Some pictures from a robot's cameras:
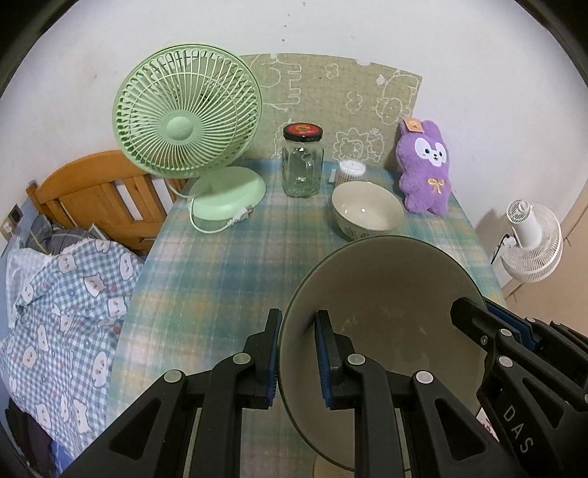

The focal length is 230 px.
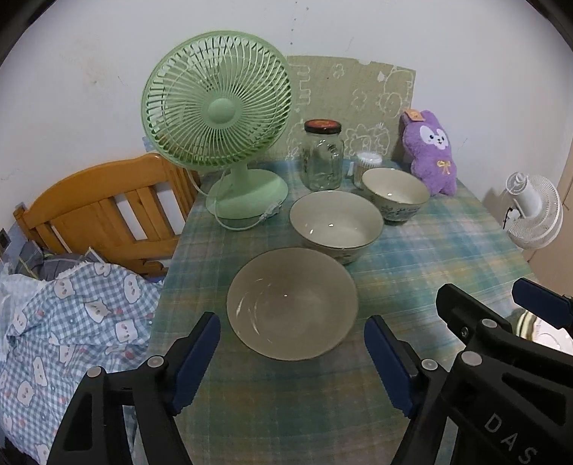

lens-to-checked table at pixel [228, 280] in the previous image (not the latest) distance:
336 mm
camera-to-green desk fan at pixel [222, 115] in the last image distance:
259 mm
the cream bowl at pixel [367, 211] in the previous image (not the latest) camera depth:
394 mm
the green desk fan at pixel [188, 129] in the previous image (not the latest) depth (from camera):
224 mm
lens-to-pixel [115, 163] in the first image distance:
450 mm
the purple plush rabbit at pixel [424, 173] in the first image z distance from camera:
396 mm
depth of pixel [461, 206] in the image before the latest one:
603 mm
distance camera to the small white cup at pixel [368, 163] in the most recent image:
439 mm
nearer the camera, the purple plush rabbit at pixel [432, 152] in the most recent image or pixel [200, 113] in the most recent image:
Pixel [200, 113] in the most recent image
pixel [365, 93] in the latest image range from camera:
460 mm
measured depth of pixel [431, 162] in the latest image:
438 mm
